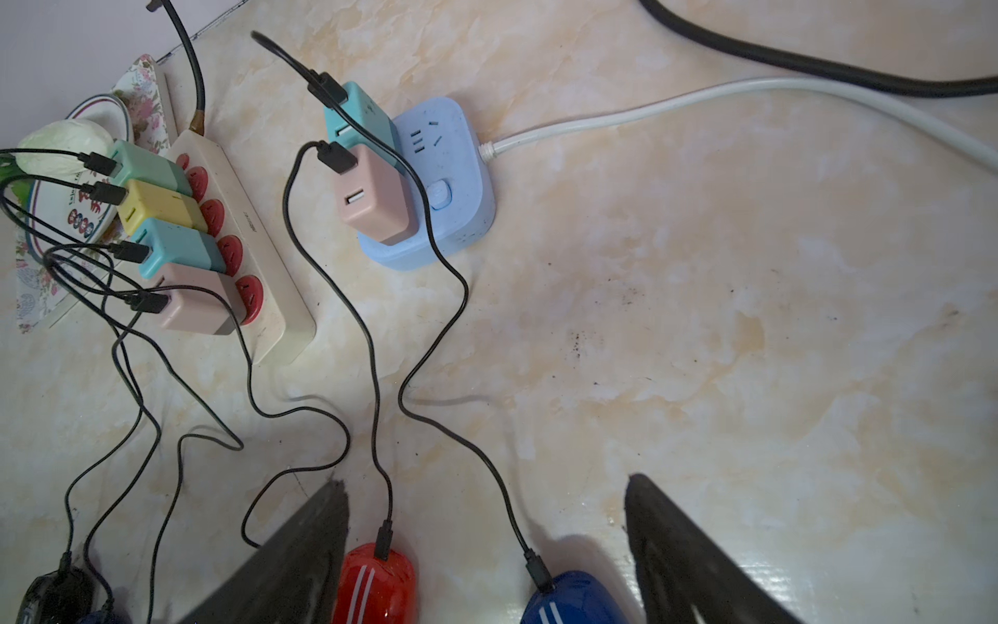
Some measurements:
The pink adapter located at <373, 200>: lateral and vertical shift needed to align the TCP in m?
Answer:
left: 0.063 m, then up: 0.048 m
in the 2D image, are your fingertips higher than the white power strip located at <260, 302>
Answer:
no
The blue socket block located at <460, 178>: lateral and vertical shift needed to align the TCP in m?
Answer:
left: 0.019 m, then up: 0.053 m
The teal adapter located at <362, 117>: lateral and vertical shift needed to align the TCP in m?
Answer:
left: 0.074 m, then up: 0.086 m
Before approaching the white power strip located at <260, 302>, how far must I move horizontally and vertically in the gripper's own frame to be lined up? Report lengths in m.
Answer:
left: 0.177 m, then down: 0.035 m
